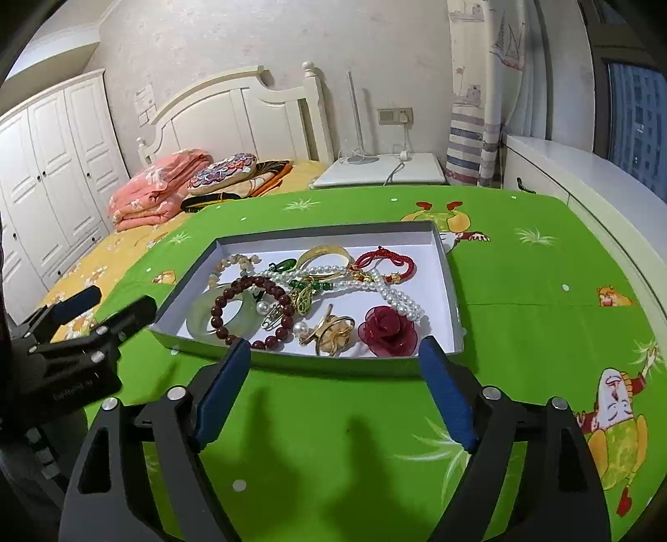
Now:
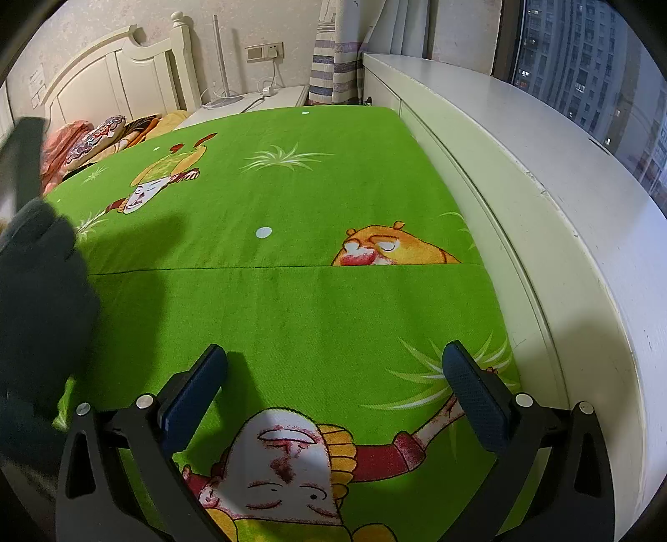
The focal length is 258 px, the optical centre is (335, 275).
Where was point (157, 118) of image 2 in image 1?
[290, 163]
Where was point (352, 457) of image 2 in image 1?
[631, 384]
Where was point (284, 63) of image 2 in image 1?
[413, 129]
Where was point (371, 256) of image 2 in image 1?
[610, 302]
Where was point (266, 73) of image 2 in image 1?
[396, 136]
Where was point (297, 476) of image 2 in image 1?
[620, 397]
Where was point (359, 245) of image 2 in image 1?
[604, 296]
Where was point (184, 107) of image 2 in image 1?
[315, 158]
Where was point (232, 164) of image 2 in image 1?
[508, 235]
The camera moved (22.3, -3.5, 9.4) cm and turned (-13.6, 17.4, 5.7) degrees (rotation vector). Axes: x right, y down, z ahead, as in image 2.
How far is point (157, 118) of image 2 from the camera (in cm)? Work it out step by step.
In image 1: (290, 163)
Lens distortion: too large to triangulate
Estimated depth ≈ 86.0 cm
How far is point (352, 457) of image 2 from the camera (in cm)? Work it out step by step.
In image 1: (631, 384)
Lens distortion: too large to triangulate
Estimated depth ≈ 8.6 cm
